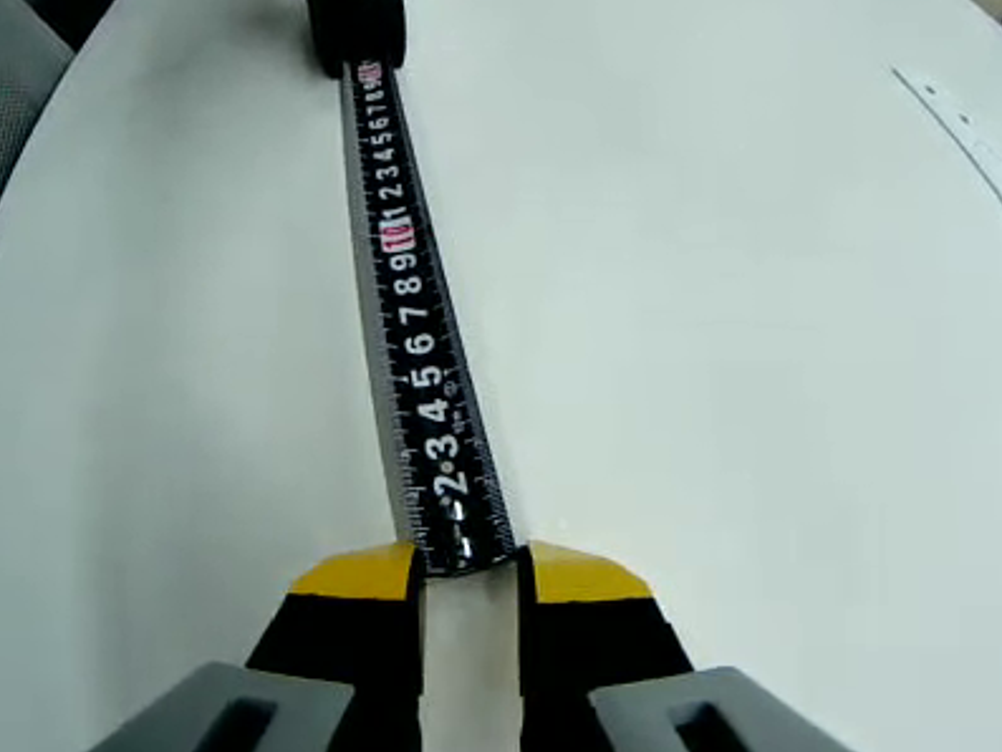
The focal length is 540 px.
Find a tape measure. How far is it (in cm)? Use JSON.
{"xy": [425, 397], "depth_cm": 13.9}
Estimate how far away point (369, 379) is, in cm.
15.7
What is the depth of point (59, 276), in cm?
18.3
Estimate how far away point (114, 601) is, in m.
0.118
